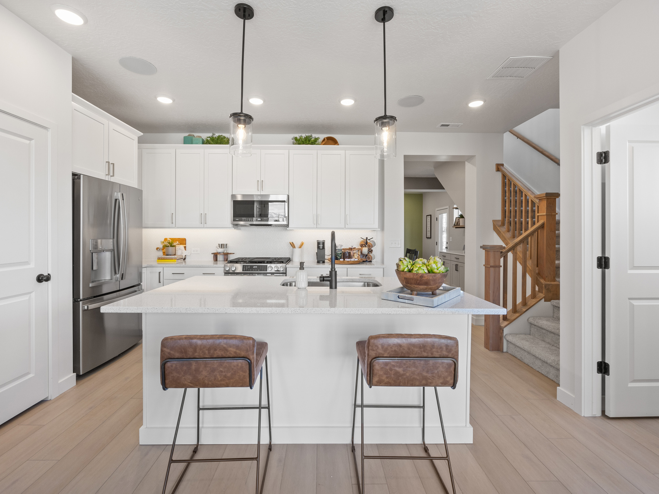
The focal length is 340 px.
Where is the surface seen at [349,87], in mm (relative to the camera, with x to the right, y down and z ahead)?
(191, -1554, 3328)

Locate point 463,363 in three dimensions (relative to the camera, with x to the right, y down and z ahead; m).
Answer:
(0.79, 0.69, 2.01)

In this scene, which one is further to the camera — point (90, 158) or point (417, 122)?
point (417, 122)

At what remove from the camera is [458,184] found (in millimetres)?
5593

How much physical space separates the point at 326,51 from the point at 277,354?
230cm

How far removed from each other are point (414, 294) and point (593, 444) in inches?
57.0

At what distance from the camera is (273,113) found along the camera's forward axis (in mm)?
4042

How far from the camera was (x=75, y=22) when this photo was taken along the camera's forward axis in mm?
2370

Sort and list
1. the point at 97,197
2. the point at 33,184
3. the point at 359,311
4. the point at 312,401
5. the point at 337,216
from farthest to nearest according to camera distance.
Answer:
1. the point at 337,216
2. the point at 97,197
3. the point at 33,184
4. the point at 312,401
5. the point at 359,311

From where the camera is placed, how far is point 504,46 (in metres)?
2.61

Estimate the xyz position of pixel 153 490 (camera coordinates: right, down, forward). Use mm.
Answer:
(-854, 1185, 1677)

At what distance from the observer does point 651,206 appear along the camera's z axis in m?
2.26

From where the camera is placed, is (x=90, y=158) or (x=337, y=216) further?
(x=337, y=216)

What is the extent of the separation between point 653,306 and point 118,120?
4.77 metres

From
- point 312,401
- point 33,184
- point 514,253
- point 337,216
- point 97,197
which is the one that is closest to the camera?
point 312,401

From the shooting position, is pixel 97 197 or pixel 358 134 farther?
pixel 358 134

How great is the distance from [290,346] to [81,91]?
3.41 m

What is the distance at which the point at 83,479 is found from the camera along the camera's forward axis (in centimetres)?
175

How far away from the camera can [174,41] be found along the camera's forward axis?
2579mm

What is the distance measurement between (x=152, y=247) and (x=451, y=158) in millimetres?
4447

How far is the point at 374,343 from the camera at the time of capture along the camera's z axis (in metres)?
1.58

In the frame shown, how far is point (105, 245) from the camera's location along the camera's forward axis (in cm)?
320

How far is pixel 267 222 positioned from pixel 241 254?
73cm
